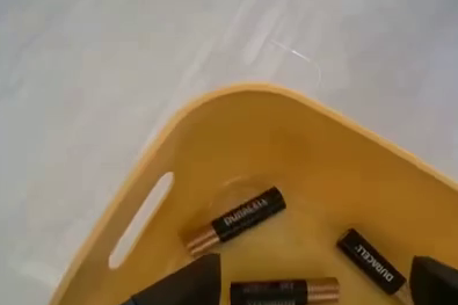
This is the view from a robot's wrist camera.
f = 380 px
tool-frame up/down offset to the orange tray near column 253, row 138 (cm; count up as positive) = 3.4
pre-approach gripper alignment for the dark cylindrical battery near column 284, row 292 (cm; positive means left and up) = (0.5, -2.7)
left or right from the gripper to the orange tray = left
